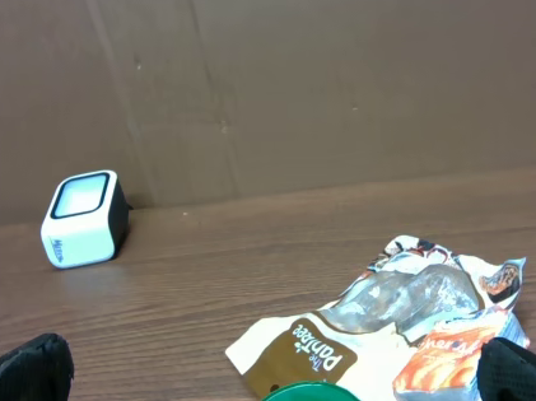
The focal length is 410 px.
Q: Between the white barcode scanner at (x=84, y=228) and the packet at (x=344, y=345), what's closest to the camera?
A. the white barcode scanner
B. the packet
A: B.
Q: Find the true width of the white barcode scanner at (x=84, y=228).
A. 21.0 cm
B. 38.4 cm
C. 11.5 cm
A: C.
